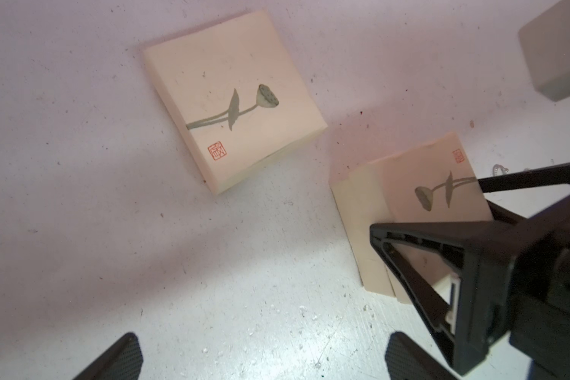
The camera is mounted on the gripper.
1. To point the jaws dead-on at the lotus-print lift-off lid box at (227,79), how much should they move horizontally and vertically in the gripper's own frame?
To line the gripper up with the lotus-print lift-off lid box at (227,79) in its own frame, it should move 0.9 inches to the left and 3.2 inches up.
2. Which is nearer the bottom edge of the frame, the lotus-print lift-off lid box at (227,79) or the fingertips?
The fingertips are nearer the bottom of the frame than the lotus-print lift-off lid box at (227,79).
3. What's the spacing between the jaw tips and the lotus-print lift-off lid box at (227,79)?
About 5.5 inches from the lotus-print lift-off lid box at (227,79).
